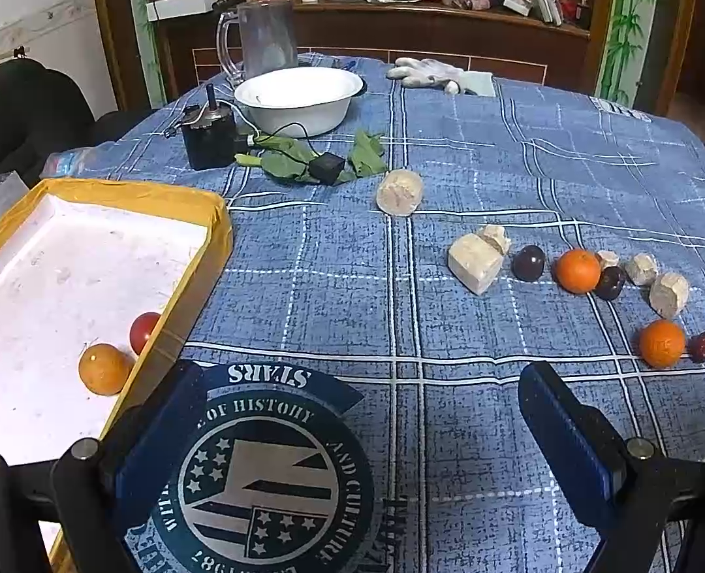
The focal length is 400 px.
Q: Give me the depth of the spot at pixel (315,274). (in cm) Just the number.
A: 29
Q: I need to know which is nearer the camera, the spot at pixel (224,336) or the spot at pixel (485,11).
A: spot at pixel (224,336)
Q: Checking: how far is the spot at pixel (72,119) from my camera right now, in cm? Just the number.
A: 93
